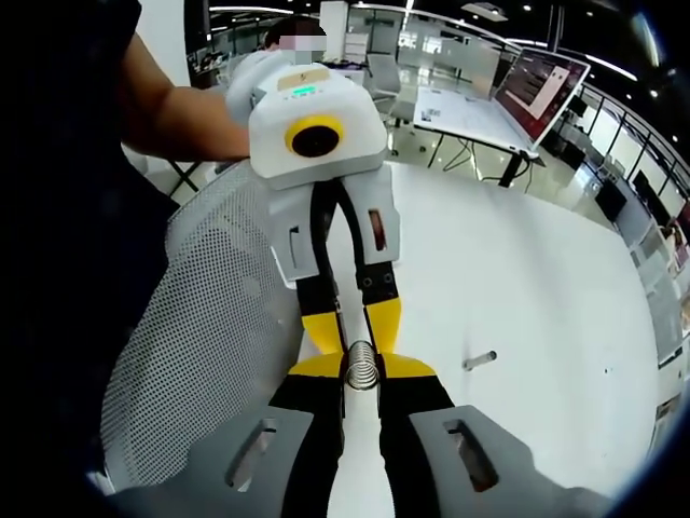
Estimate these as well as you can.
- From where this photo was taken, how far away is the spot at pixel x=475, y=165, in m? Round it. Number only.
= 2.07
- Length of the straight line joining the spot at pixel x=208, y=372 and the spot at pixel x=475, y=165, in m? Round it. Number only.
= 2.61
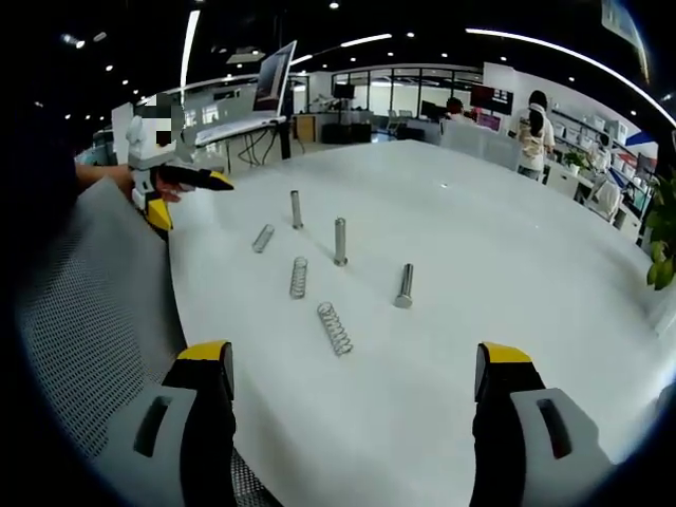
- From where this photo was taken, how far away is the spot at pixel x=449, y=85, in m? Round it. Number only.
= 3.84
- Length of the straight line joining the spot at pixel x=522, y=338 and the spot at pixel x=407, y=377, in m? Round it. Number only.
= 0.14
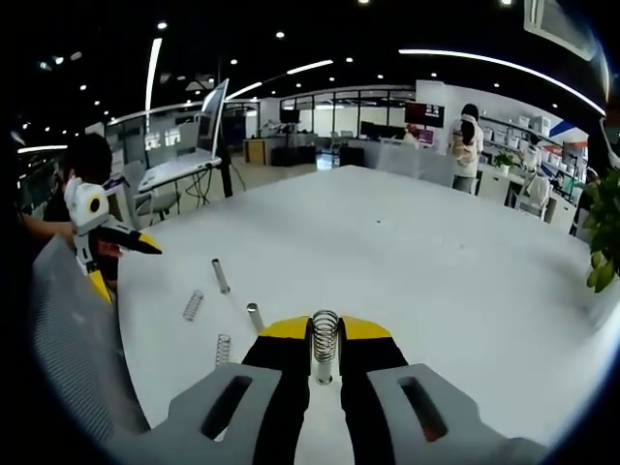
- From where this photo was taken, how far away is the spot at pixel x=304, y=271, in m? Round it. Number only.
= 0.34
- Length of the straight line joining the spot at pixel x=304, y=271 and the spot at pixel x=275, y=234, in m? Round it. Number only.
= 0.14
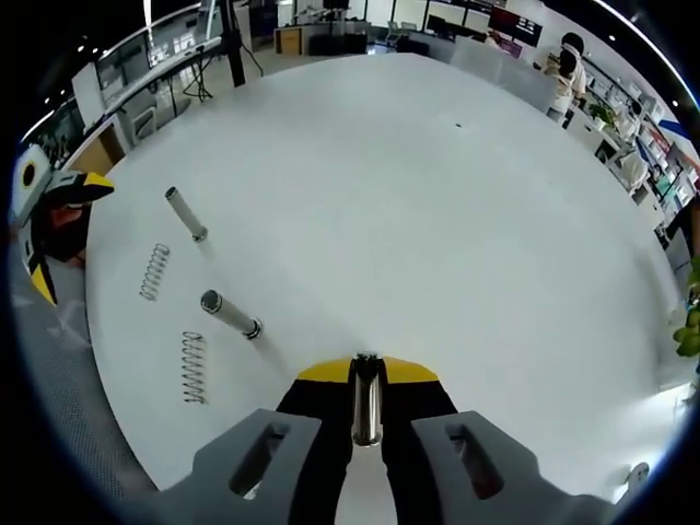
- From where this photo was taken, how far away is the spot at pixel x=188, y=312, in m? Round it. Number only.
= 0.14
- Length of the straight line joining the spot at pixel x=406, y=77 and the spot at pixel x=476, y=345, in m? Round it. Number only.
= 0.61
